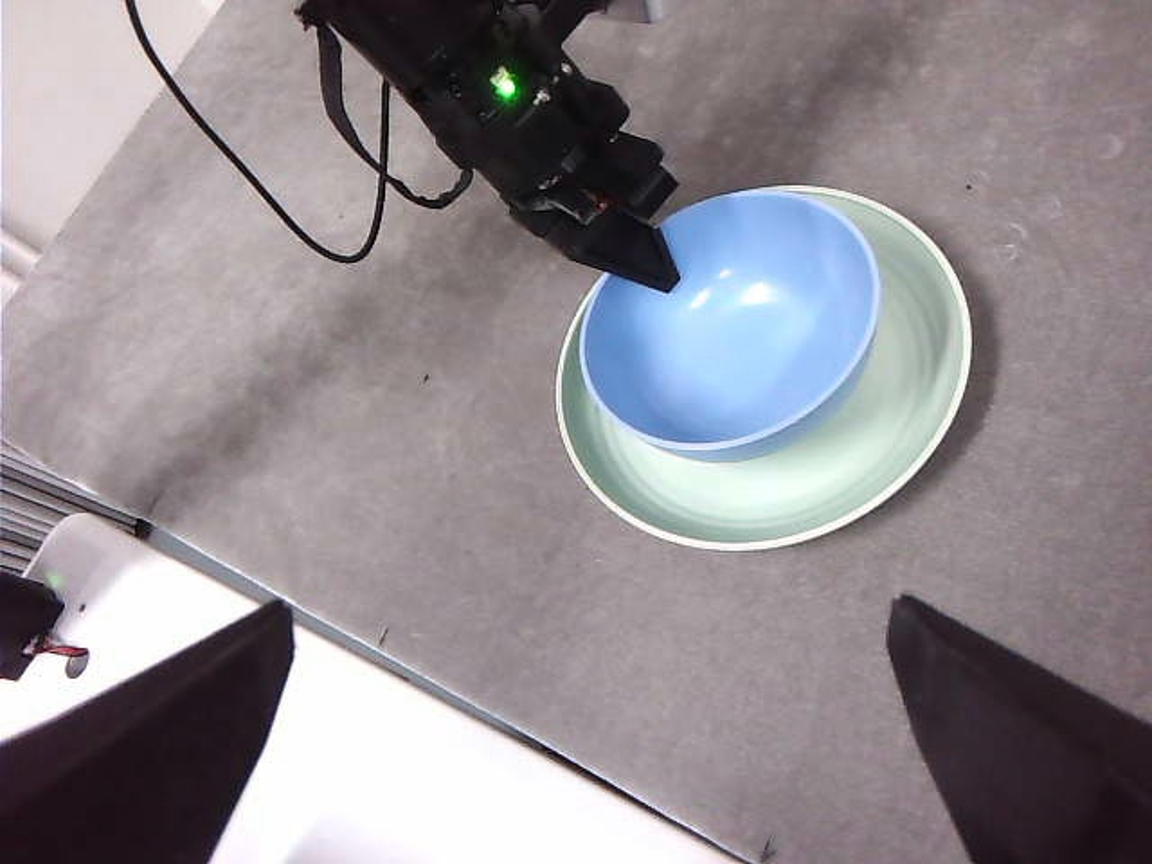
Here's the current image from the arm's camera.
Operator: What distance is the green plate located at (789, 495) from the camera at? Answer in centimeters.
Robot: ~38 cm.
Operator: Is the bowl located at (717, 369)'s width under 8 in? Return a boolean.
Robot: True
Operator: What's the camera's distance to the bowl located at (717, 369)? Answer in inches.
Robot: ~16 in.
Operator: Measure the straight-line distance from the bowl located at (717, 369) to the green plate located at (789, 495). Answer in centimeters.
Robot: ~8 cm.
